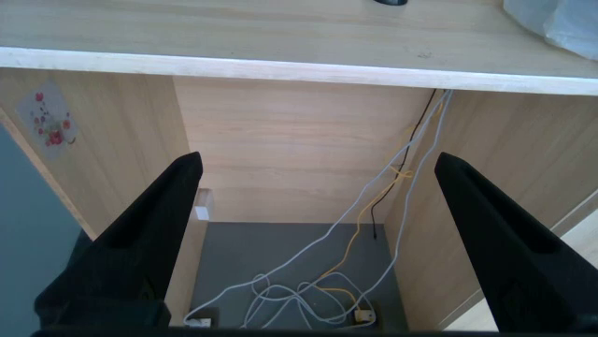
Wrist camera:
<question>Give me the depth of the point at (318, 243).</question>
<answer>about 117.7 centimeters</answer>
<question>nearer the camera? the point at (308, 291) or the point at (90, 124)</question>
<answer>the point at (90, 124)</answer>
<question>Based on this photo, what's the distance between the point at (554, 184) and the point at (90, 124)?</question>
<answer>about 75.7 centimeters</answer>
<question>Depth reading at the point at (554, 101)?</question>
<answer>about 50.8 centimeters</answer>
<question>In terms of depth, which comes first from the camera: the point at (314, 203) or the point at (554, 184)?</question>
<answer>the point at (554, 184)</answer>
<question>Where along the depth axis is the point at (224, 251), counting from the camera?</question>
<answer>about 113.0 centimeters</answer>
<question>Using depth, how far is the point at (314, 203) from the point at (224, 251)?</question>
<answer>about 37.5 centimeters</answer>
